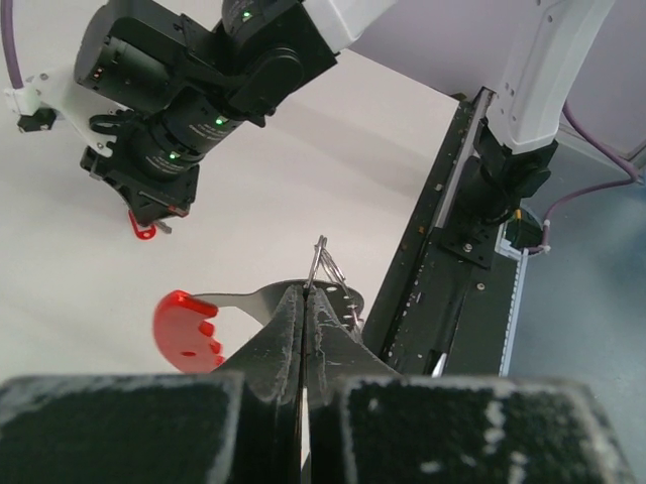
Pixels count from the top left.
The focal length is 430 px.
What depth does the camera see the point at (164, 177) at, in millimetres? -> 378 millimetres
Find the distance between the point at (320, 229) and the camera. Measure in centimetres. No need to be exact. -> 54 centimetres
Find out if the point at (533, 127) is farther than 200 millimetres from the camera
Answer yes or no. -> yes
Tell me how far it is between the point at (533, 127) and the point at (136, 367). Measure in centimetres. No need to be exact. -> 46 centimetres
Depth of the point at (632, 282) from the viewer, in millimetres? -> 603 millimetres
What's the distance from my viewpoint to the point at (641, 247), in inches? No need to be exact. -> 26 inches
